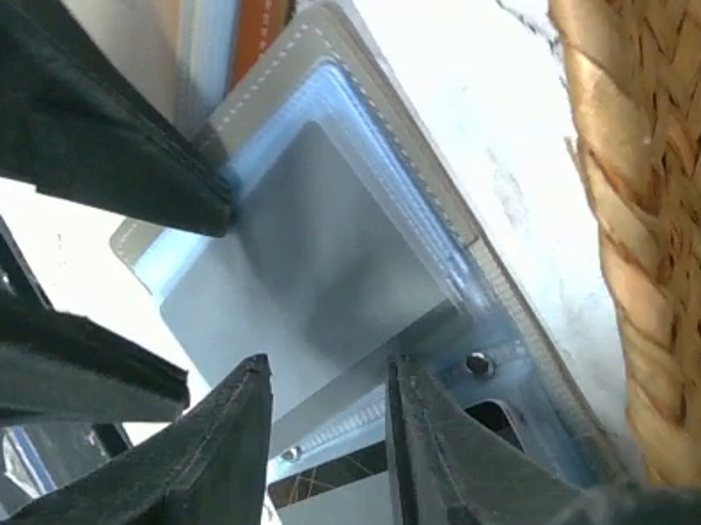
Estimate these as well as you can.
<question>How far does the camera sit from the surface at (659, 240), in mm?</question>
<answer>61mm</answer>
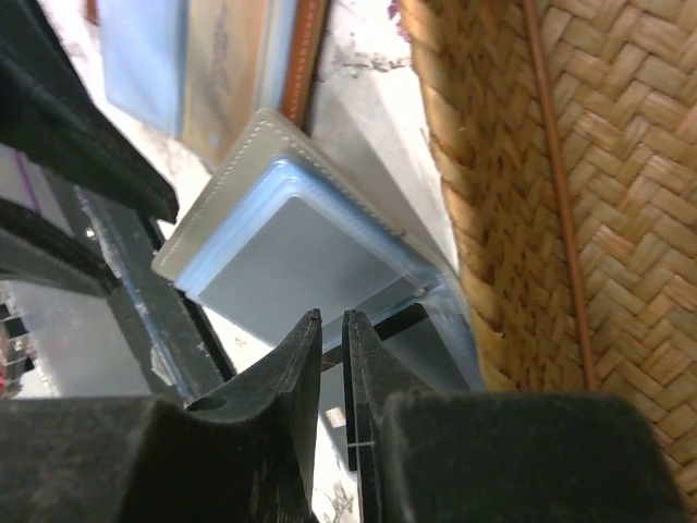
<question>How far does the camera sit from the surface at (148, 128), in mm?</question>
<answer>257mm</answer>
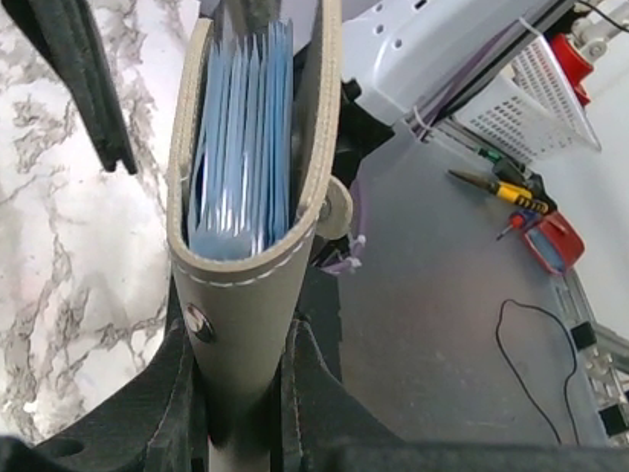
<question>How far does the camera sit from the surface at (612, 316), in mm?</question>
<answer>2318mm</answer>
